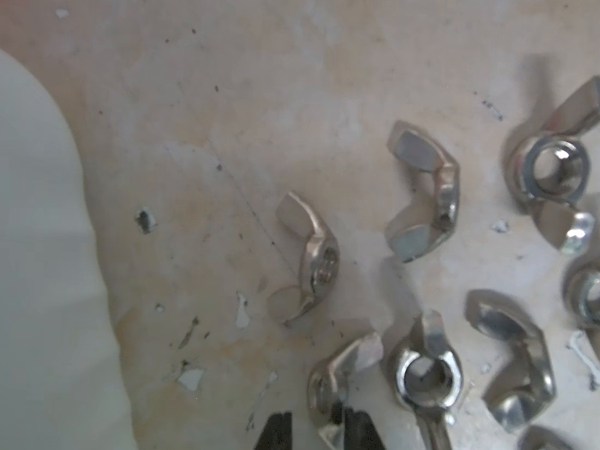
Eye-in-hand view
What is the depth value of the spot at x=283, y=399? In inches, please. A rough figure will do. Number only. 4
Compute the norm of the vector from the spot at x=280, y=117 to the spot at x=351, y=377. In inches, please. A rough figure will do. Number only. 3
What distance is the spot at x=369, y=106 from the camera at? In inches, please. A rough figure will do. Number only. 4
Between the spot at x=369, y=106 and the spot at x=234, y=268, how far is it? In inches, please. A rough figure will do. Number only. 2
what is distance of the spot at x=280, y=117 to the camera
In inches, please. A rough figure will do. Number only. 4
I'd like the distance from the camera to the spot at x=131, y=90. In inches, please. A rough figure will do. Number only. 4
